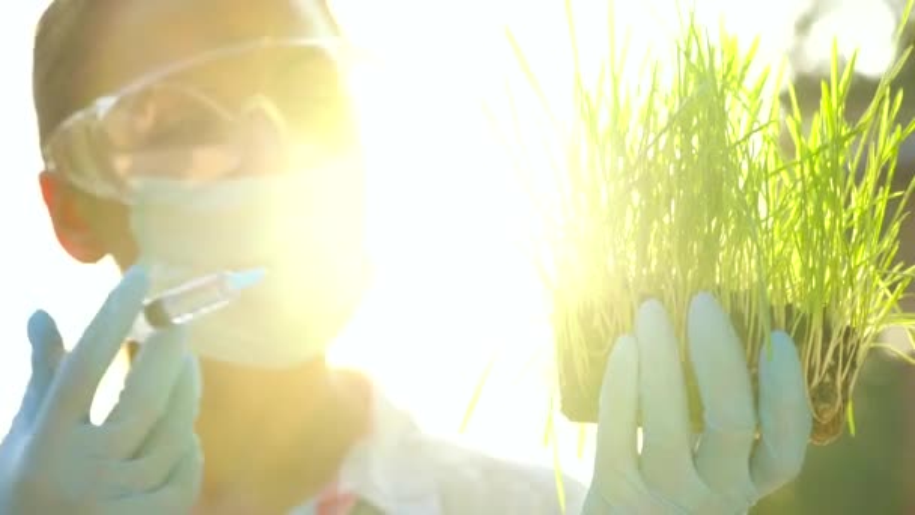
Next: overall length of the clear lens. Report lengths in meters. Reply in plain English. I make the clear lens about 0.152 m.
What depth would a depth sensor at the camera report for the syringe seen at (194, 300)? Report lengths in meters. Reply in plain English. Maybe 0.747 m.
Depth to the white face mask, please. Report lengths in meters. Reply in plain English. Estimated at 0.853 m.
